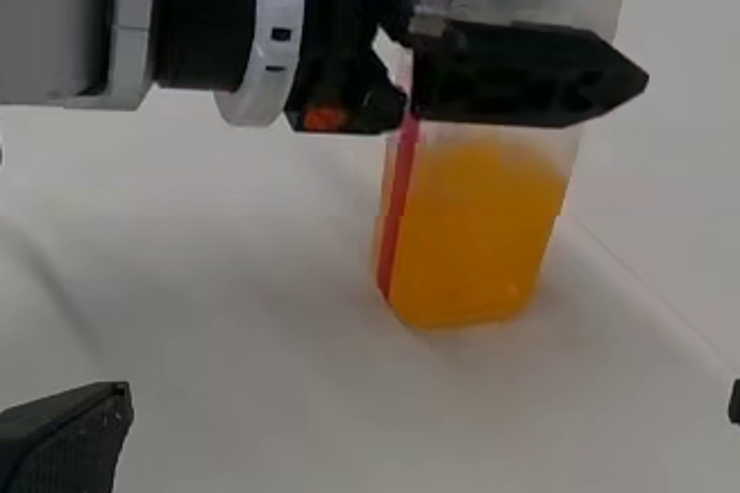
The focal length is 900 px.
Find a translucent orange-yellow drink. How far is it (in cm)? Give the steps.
Position in the image: (473, 198)
Edge pixels: (380, 218), (547, 240)
Size in the image = √((547 - 380)² + (240 - 218)²) = 168 px
True size ≈ 6.0 cm
Depth = focal length × true size / size in the image = 900 × 6.0 / 168 = 32.1 cm
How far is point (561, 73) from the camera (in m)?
0.26
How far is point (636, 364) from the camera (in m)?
0.32
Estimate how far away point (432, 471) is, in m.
0.27
